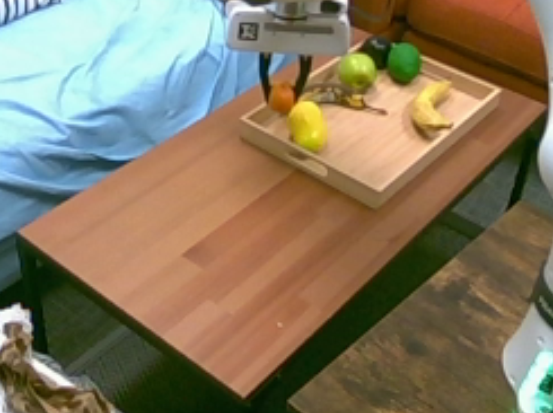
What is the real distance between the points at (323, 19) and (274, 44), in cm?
9.0
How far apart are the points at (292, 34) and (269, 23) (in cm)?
4.0
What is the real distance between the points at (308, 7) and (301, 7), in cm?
1.1
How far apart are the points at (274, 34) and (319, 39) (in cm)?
7.2
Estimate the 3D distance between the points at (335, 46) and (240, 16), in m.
0.158
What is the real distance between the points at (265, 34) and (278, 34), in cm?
2.1
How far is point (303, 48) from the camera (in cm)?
143.3
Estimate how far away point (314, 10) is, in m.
1.380
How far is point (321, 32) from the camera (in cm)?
141.9
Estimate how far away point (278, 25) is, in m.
1.420
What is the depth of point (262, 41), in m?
1.433
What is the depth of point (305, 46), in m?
1.431
